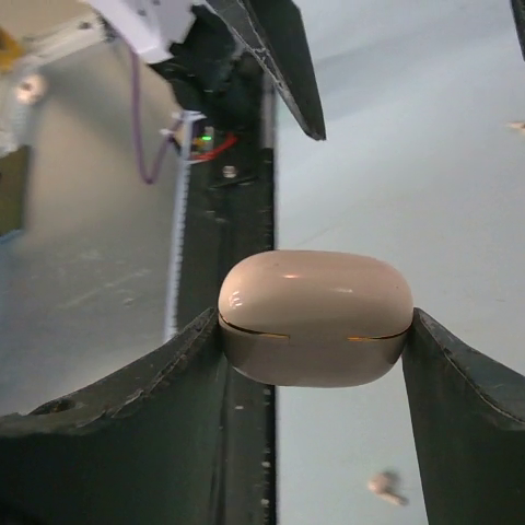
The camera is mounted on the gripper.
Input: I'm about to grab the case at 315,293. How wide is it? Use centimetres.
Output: I'd put it at 5.2 cm.
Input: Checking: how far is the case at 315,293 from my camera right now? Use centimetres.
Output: It's roughly 12.1 cm from the lens.
